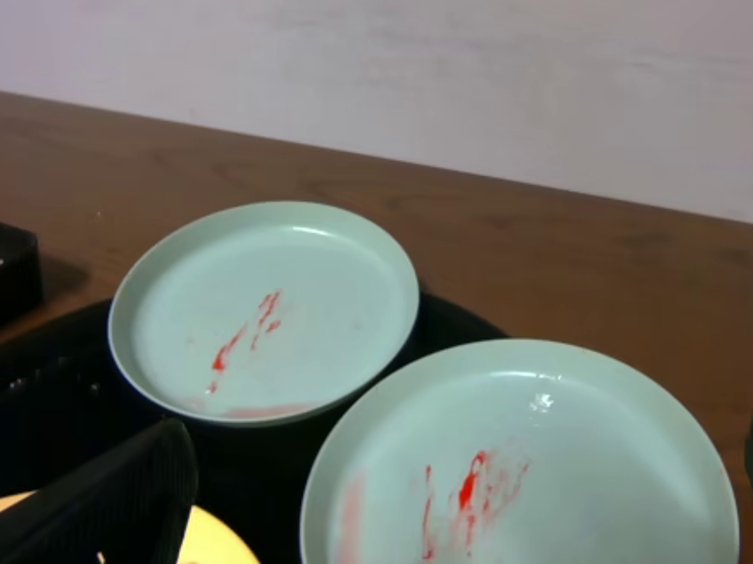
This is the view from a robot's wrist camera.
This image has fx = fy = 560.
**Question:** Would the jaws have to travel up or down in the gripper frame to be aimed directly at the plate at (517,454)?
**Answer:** Down.

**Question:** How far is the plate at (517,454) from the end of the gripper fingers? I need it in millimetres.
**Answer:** Approximately 199 mm.

